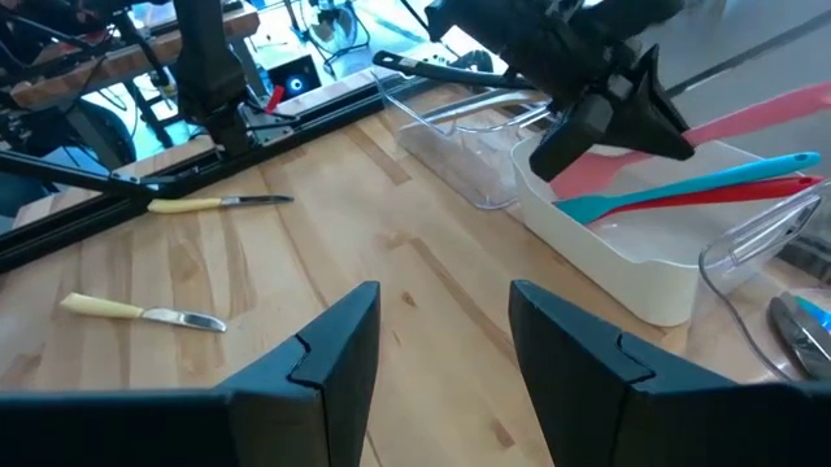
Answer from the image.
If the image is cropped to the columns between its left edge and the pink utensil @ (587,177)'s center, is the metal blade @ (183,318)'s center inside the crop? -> yes
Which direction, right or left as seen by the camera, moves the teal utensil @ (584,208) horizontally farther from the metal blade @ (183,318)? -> right
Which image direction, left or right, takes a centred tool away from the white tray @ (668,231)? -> left
